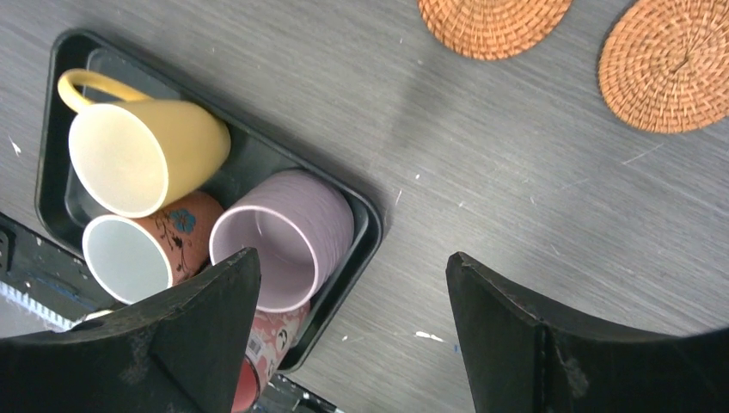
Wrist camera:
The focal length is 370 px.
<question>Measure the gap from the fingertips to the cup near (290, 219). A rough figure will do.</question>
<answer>The fingertips are 12 centimetres from the cup near (290, 219).</answer>
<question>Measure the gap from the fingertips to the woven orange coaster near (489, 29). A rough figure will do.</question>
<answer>The fingertips are 21 centimetres from the woven orange coaster near (489, 29).</answer>
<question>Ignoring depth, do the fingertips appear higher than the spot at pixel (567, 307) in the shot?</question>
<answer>Yes.</answer>
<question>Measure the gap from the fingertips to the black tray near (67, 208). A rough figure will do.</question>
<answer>The fingertips are 43 centimetres from the black tray near (67, 208).</answer>
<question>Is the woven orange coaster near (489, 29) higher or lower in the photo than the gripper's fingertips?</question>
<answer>In the photo, the woven orange coaster near (489, 29) appears higher than the gripper's fingertips.</answer>
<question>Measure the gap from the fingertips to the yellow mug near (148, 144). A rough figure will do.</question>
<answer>The fingertips are 19 centimetres from the yellow mug near (148, 144).</answer>
